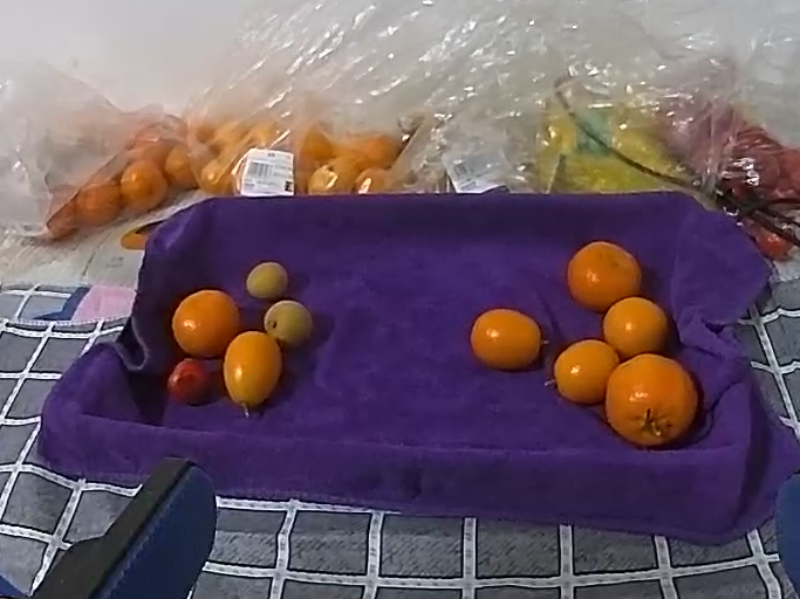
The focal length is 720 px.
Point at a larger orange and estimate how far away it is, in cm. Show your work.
Position in the image: (648, 393)
Endpoints: (604, 401), (698, 401)
Apparent size = 698 − 604 = 94 px
Actual size ≈ 4.4 cm
Depth = focal length × actual size / apparent size = 720 × 4.4 / 94 = 33.7 cm
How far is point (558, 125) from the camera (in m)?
0.487
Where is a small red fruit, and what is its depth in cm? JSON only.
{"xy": [186, 383], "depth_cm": 36.1}
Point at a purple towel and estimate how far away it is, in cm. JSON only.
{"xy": [381, 414], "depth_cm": 36.3}
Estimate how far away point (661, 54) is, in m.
0.424
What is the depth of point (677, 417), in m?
0.319
